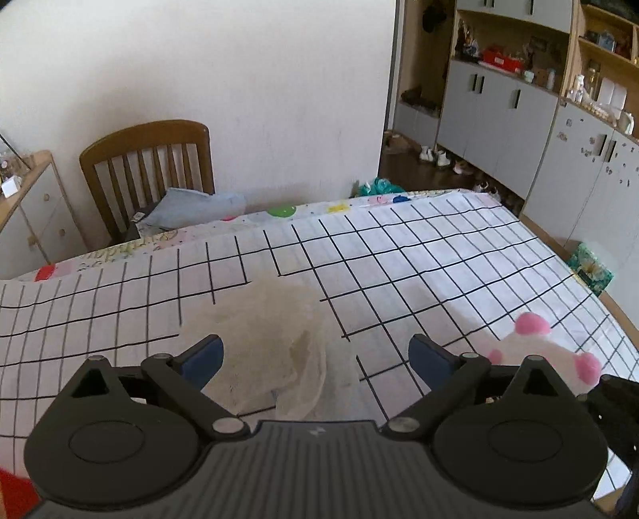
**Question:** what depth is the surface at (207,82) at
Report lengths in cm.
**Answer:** About 77.6cm.

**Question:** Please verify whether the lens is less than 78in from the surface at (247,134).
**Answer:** Yes.

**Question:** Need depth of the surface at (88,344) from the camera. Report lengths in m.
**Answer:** About 0.244m.

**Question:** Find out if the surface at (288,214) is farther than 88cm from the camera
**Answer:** No.

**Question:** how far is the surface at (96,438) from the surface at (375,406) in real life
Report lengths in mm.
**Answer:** About 220mm.

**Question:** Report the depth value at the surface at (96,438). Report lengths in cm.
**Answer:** About 4.4cm.

